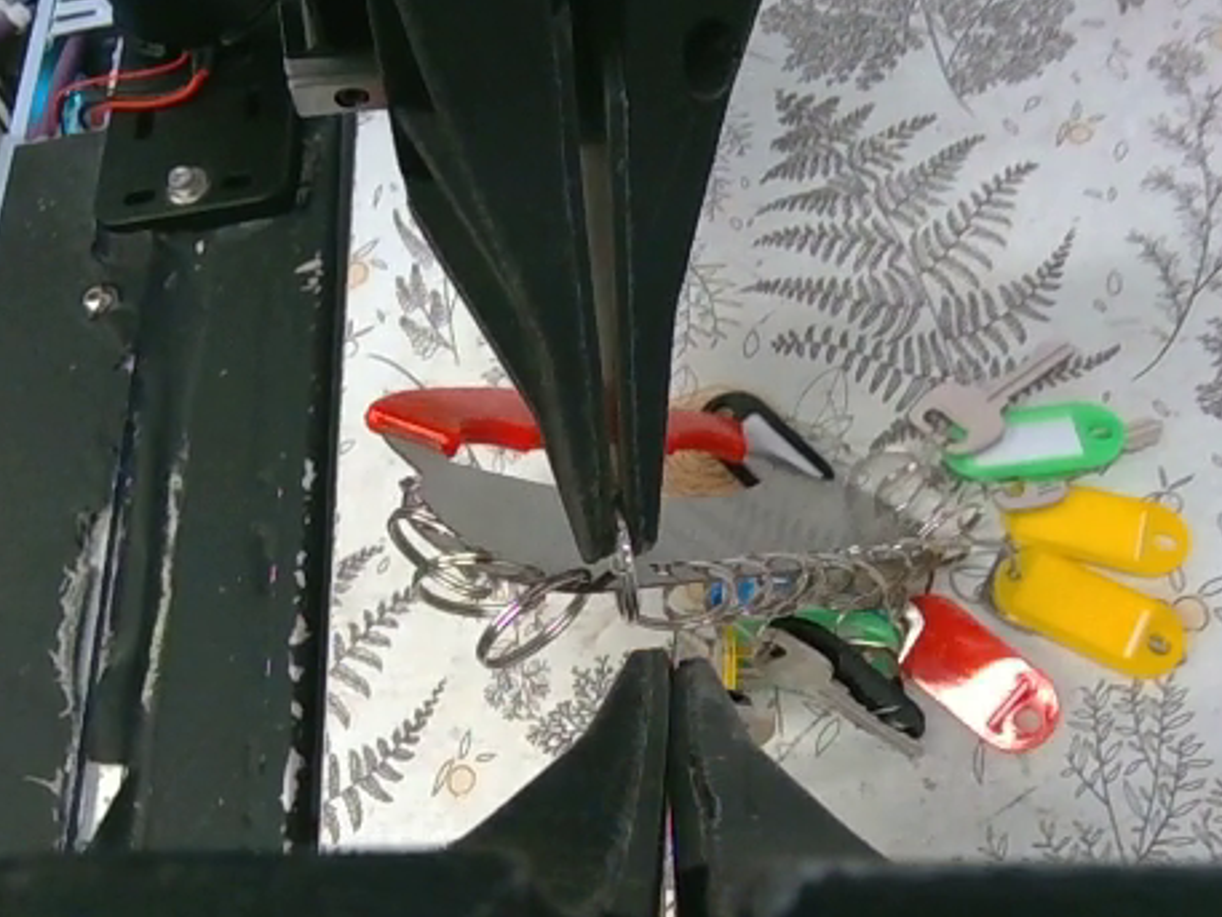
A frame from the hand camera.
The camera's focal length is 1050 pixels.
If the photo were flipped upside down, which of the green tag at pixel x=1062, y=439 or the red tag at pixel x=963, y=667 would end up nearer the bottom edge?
the green tag
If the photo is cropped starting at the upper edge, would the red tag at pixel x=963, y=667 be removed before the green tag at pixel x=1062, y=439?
no
